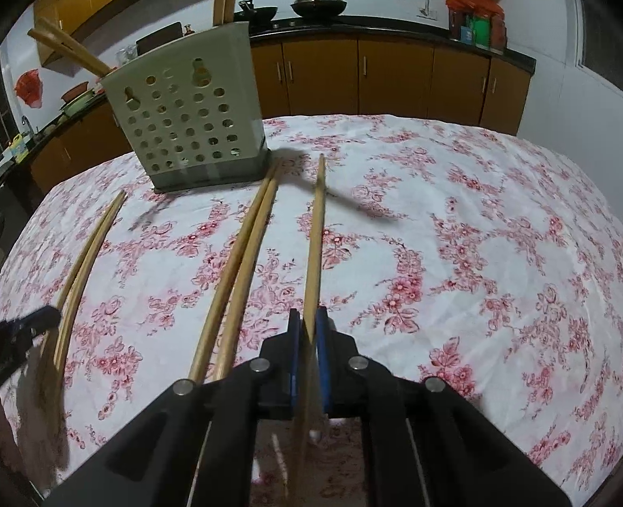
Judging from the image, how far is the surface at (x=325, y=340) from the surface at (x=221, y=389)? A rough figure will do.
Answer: 44 millimeters
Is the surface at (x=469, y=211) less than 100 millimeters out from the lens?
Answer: no
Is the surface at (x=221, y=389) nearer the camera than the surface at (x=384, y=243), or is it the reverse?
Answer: the surface at (x=221, y=389)
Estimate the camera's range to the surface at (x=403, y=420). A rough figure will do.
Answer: 53 millimeters
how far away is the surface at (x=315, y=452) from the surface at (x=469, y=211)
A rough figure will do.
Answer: 205 millimeters
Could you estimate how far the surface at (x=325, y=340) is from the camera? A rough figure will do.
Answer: 93 millimeters
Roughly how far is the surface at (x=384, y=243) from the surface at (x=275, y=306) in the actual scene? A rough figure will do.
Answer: 82 millimeters
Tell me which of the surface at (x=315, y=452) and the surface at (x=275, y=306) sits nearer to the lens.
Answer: the surface at (x=315, y=452)
